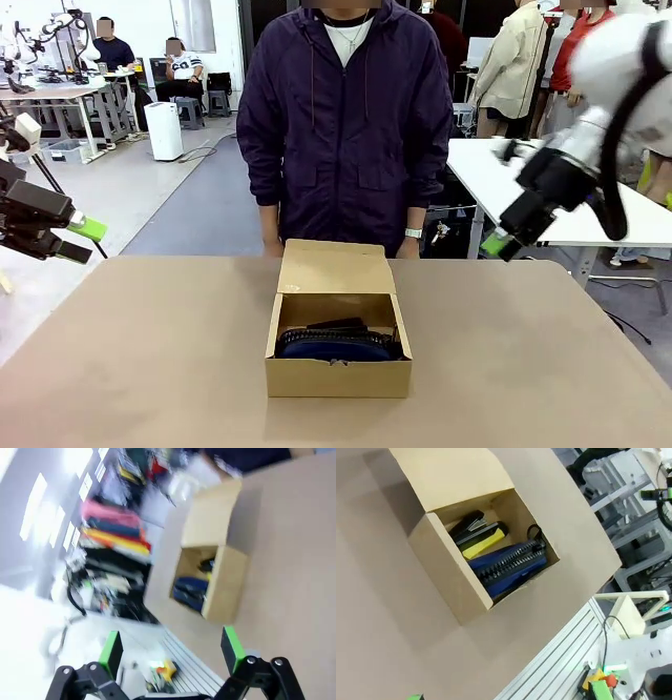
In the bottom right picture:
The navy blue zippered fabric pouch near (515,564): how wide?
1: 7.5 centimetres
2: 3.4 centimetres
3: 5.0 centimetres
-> 1: 7.5 centimetres
